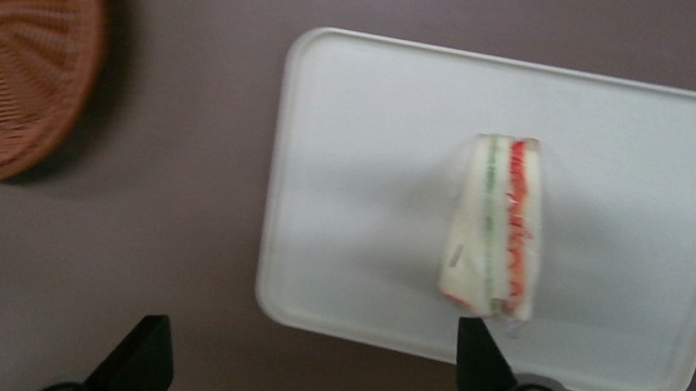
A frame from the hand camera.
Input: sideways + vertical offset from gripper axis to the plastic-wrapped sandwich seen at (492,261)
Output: Right 11.4 cm; down 4.9 cm.
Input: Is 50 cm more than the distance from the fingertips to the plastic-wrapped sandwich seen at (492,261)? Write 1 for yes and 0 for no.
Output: 1
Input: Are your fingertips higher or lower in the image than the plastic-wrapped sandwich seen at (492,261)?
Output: Lower.
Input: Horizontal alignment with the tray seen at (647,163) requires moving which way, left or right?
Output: Right.
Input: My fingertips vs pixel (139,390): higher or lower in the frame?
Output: Higher.
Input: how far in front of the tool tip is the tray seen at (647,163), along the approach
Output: 21.9 cm.
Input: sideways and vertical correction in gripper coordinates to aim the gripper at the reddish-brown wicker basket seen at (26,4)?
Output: Left 26.5 cm; up 14.7 cm.
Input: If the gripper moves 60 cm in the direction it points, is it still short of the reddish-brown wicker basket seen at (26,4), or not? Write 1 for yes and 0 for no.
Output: 0
